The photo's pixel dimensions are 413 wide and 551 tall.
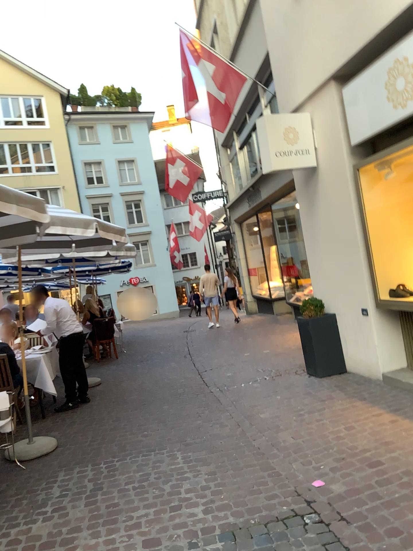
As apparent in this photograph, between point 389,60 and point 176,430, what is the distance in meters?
3.71

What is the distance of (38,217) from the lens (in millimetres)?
2498

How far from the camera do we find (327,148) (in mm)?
4996

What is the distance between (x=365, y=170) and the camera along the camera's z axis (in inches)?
182

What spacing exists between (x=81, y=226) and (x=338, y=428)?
2.65 meters

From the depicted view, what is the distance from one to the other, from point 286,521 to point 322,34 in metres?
4.48

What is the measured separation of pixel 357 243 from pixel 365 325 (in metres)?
0.84

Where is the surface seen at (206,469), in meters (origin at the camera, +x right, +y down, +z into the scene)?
(0.01, 1.45, 3.35)

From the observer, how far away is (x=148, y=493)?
3104mm

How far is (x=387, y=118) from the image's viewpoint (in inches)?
153

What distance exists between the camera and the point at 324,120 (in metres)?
4.99

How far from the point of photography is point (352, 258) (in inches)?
186

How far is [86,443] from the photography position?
4.28 m

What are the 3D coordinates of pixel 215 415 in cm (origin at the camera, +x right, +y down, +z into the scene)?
(9, 144, 454)

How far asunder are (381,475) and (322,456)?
1.60ft

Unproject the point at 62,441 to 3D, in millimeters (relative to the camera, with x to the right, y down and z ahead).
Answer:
(-1380, 1655, 4438)

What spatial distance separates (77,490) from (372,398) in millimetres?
2678

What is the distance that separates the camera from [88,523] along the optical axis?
282 cm
